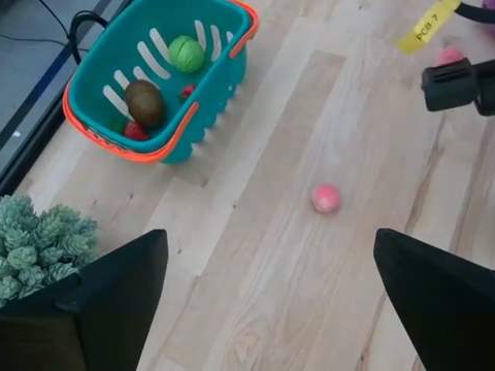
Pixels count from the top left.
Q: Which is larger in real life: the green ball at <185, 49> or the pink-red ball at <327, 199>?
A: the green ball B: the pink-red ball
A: A
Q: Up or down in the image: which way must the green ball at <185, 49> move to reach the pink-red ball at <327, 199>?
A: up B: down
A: B
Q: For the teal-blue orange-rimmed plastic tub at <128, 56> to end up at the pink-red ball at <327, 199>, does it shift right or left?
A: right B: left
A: A
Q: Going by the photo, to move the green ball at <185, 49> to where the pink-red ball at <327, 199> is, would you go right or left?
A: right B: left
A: A
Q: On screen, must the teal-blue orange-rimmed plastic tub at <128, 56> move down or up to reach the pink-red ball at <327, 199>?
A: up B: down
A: B
